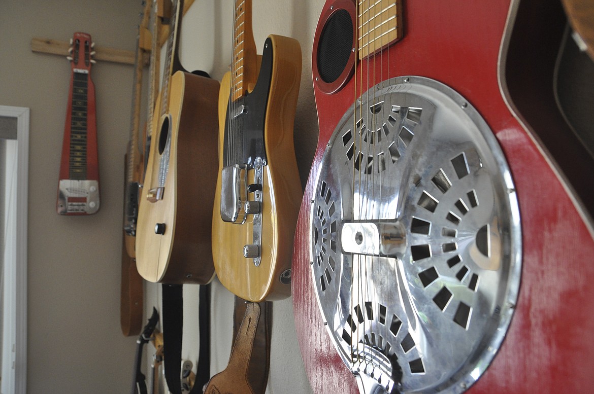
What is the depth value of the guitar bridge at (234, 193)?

roughly 27.6 in

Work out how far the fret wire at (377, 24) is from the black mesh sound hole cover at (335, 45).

roughly 3.2 in

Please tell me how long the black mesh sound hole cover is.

roughly 3.2 in

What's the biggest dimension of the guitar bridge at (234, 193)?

roughly 3.1 in

